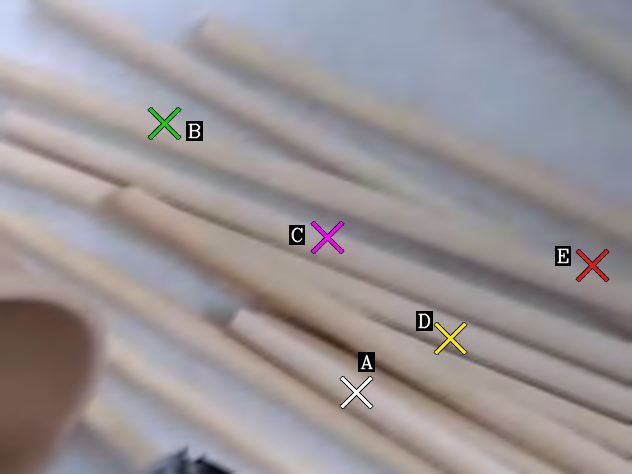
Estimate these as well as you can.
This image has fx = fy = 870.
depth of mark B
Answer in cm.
15.2cm.
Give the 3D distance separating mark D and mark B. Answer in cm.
6.1cm.
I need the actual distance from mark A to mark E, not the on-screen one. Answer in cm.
4.4cm.
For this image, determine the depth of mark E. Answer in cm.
14.7cm.
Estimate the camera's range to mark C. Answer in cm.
14.7cm.
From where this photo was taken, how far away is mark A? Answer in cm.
13.9cm.
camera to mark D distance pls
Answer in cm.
14.2cm.
